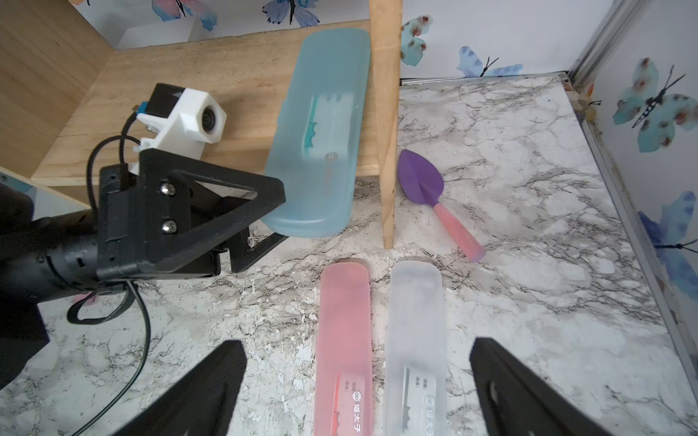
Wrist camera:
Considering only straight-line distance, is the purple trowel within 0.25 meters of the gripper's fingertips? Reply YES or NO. NO
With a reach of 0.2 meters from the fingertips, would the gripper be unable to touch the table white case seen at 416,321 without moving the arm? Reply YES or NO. YES
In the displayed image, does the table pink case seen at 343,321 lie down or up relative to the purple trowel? down
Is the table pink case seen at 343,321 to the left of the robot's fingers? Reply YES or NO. YES
